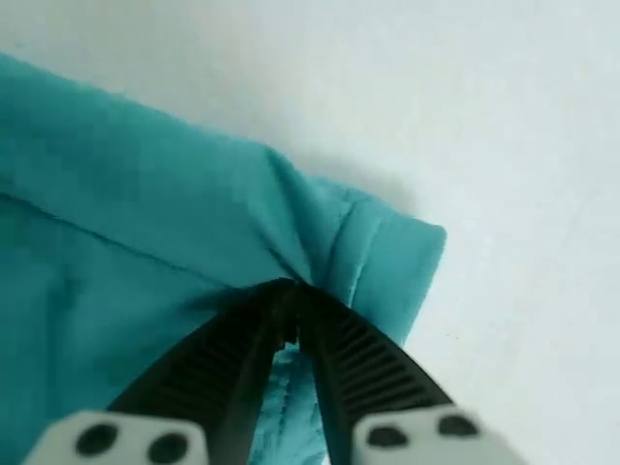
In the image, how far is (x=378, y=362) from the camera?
9.6cm

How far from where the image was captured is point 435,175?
0.416ft

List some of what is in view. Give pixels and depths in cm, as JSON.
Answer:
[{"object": "teal shirt", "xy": [127, 223], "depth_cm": 11.3}]

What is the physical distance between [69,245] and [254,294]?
4.9cm

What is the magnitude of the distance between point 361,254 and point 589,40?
0.295 feet

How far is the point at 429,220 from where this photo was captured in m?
0.129

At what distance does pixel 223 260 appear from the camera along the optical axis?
11.8cm

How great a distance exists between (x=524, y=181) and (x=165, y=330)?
0.112 m

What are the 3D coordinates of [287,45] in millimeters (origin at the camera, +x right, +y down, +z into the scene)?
(-8, -50, 116)

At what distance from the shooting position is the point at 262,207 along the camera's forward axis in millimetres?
116

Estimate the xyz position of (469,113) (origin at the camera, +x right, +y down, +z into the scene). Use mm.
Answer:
(43, -34, 125)

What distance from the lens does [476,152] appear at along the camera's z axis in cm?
12.7

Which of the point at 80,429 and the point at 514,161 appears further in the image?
the point at 514,161

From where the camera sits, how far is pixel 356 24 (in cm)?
11.7

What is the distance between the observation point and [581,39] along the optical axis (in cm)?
12.4

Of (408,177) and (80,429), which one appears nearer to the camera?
(80,429)

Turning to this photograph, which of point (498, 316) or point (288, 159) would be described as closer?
point (288, 159)
